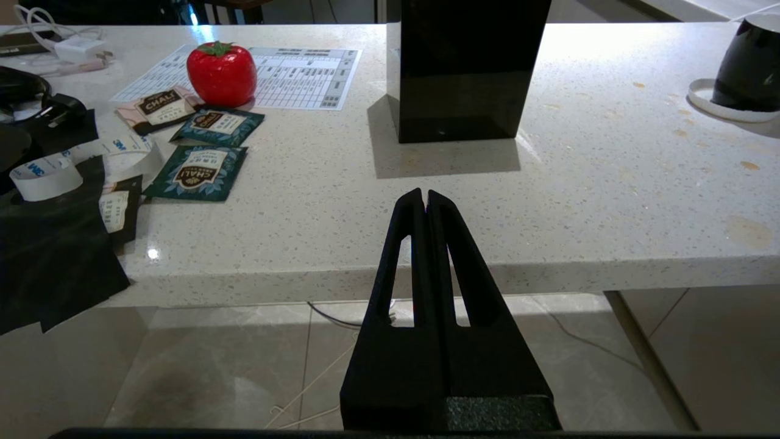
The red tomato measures 7 cm across.
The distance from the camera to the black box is 38 cm.
